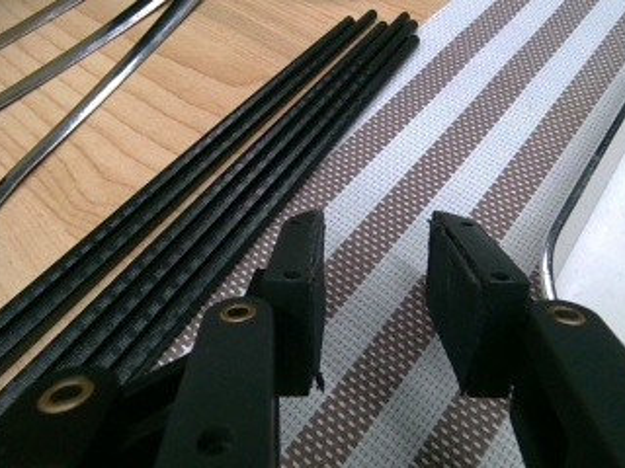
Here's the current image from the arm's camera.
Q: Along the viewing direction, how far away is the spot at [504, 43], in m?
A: 0.16m
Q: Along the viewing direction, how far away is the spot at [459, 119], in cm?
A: 14cm
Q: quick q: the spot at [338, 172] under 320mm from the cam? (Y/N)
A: Y
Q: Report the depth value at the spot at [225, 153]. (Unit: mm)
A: 137mm
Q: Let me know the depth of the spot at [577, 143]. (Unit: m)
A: 0.13m
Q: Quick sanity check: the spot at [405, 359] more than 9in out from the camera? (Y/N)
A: N
